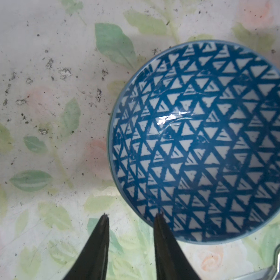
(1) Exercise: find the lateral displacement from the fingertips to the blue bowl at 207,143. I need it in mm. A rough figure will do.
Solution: Approximately 69 mm to the right.
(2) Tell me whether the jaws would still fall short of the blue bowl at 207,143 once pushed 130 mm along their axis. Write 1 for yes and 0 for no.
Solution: 0
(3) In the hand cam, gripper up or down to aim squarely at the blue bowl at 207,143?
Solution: Go up to aim at the blue bowl at 207,143.
